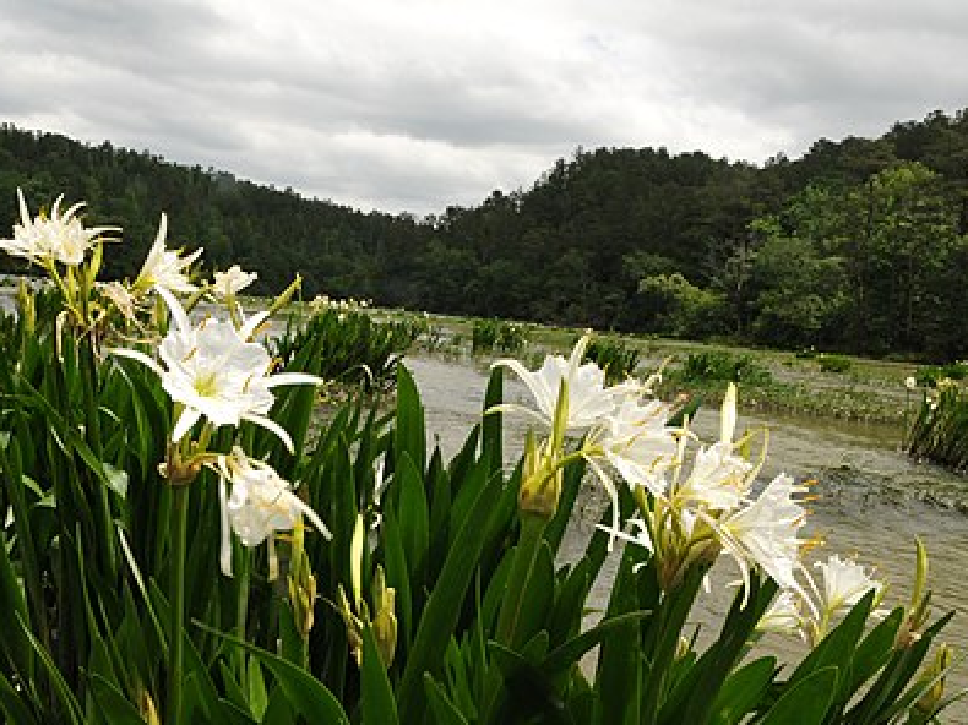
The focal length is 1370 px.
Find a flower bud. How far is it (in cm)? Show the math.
Pixel: (385, 618)
Edge pixels: (381, 567), (388, 664)
Apparent size = sqrt((388 - 381)^2 + (664 - 567)^2) = 97 px
Physical size ≈ 9.0 cm
Distance = focal length * physical size / apparent size = 1370 * 9.0 / 97 = 127.1 cm
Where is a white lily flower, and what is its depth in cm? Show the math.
Pixel: (216, 373)
Edge pixels: (116, 351), (290, 437)
Apparent size = sqrt((290 - 116)^2 + (437 - 351)^2) = 194 px
Physical size ≈ 16.5 cm
Distance = focal length * physical size / apparent size = 1370 * 16.5 / 194 = 116.5 cm
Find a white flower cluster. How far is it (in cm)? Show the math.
Pixel: (682, 483)
Edge pixels: (501, 361), (849, 606)
Apparent size = sqrt((849 - 501)^2 + (606 - 361)^2) = 426 px
Physical size ≈ 35.7 cm
Distance = focal length * physical size / apparent size = 1370 * 35.7 / 426 = 114.8 cm
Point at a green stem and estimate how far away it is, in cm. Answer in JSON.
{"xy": [177, 606], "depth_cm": 127.1}
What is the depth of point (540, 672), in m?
1.231
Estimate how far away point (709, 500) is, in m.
1.109
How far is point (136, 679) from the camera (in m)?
1.426
